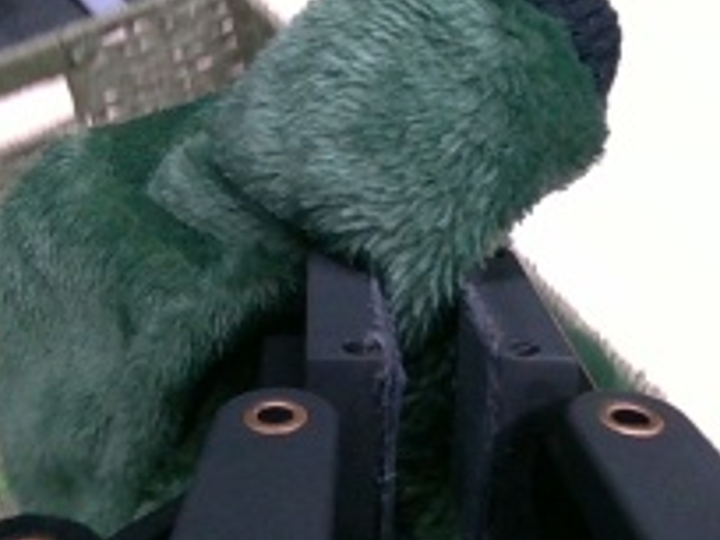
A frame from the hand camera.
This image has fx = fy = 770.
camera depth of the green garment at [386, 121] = 9 cm
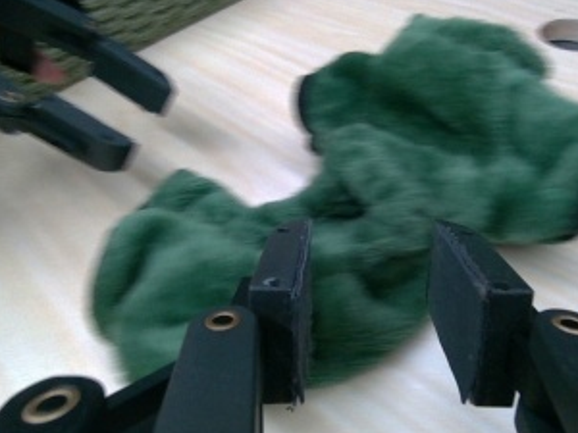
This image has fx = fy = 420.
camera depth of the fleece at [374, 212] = 16 cm
